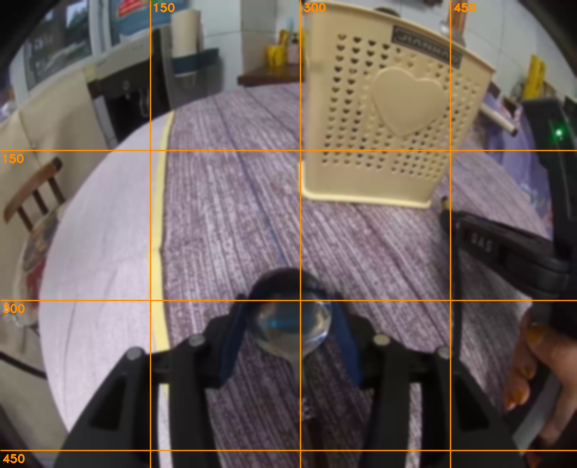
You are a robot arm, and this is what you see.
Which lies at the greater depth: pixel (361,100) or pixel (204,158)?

pixel (204,158)

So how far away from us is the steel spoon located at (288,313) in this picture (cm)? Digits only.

10.5

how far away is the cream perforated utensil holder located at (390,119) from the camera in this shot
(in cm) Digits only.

12.0

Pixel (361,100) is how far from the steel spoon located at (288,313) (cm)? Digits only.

13.2

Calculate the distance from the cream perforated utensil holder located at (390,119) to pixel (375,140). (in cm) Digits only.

2.1

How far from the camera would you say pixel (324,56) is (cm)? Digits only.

9.1

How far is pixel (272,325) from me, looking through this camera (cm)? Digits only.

10.4

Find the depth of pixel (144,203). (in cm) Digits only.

17.8

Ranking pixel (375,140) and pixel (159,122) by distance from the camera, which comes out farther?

pixel (159,122)

